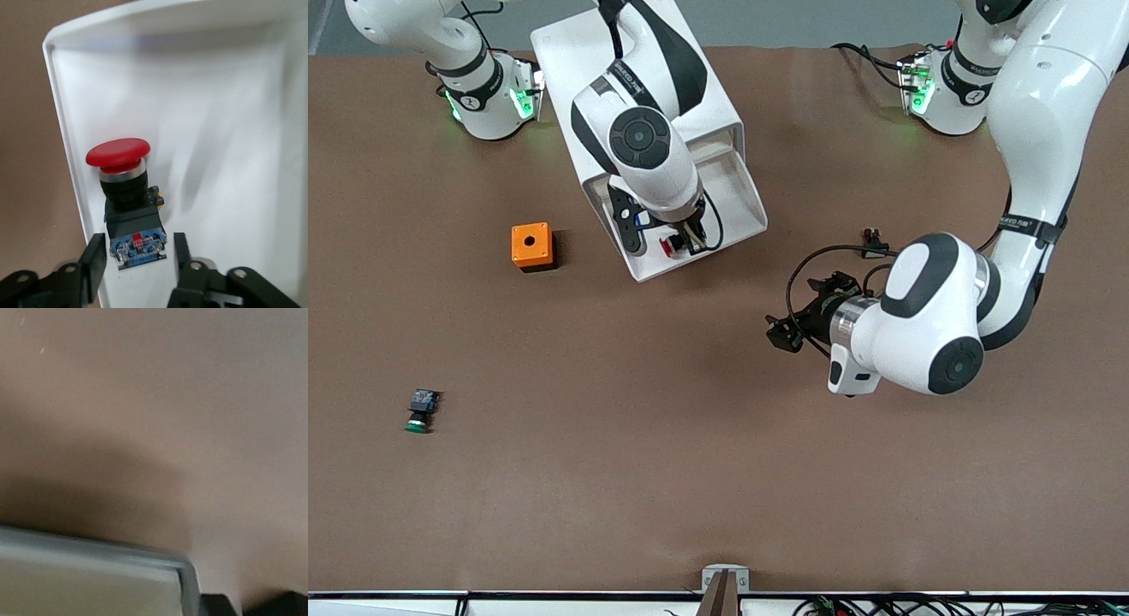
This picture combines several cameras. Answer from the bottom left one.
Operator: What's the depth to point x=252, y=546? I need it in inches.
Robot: 21.8
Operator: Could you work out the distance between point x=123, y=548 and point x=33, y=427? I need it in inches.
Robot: 7.3
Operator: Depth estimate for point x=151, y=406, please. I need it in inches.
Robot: 15.4
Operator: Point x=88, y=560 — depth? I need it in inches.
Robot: 20.4
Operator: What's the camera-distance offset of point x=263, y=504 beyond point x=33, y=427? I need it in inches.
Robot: 3.9
